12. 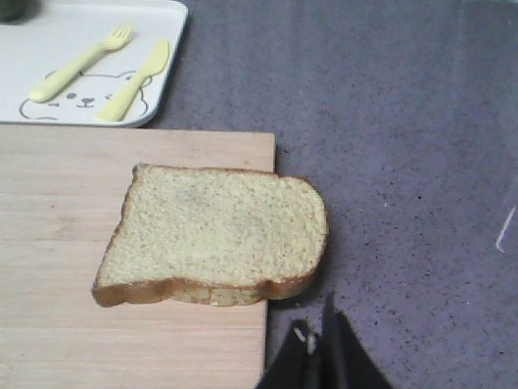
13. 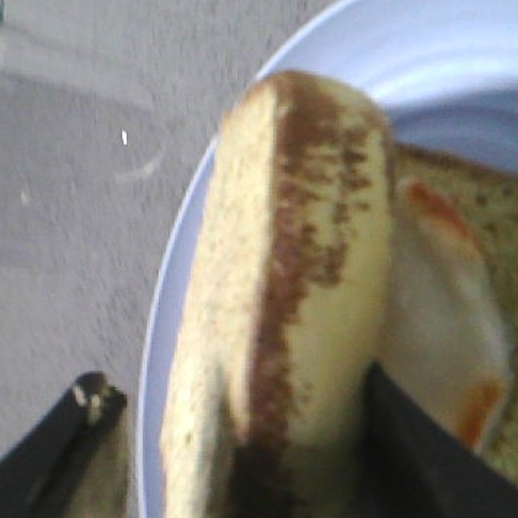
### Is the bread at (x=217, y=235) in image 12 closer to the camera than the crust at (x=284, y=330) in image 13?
no

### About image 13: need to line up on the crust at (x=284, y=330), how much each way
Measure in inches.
0.3 inches right, 0.9 inches up

